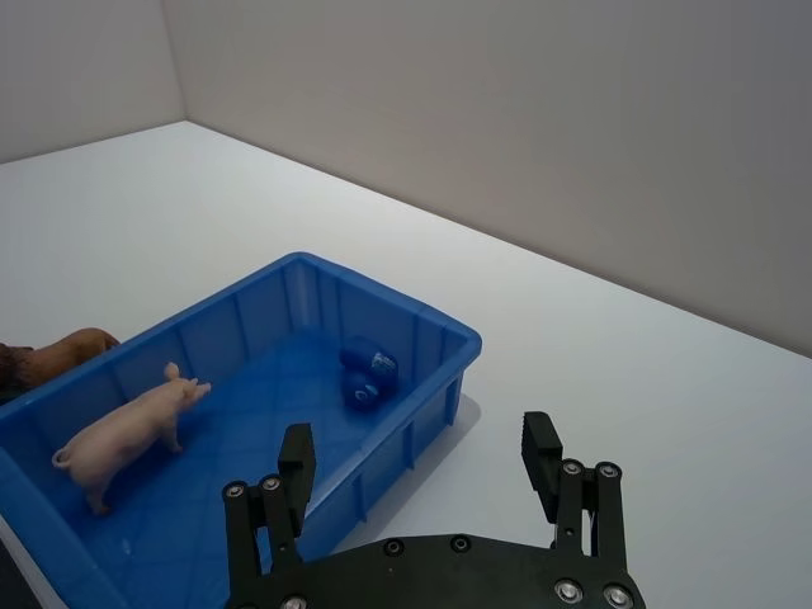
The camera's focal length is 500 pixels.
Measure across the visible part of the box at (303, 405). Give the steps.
Real size ≈ 25.5 cm
Opposite edges: (27, 552), (461, 322)
Size in pixels = sqrt((461 - 27)^2 + (552 - 322)^2) = 491 px
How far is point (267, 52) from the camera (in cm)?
69.1
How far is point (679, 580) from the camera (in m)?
0.275
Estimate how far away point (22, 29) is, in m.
0.665
